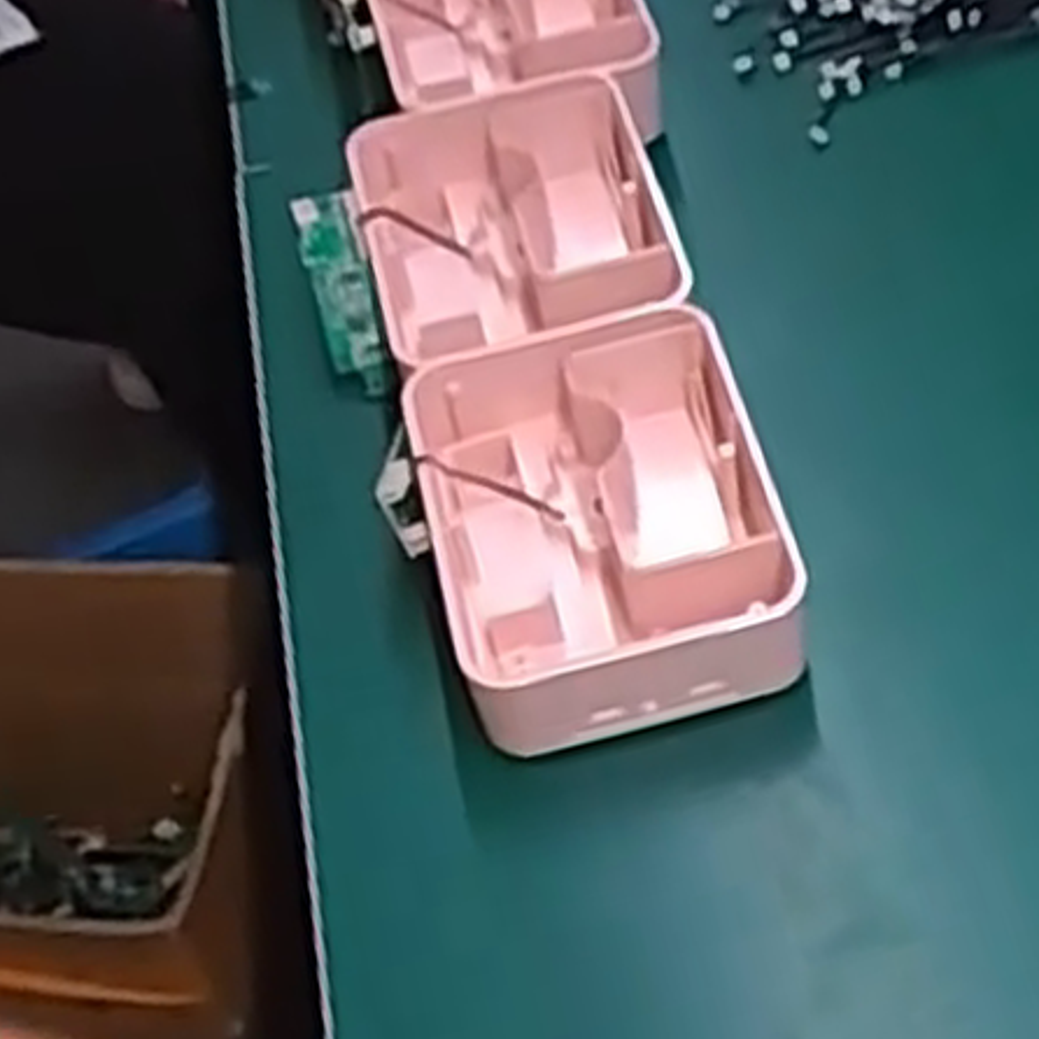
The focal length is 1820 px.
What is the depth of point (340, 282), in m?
0.622
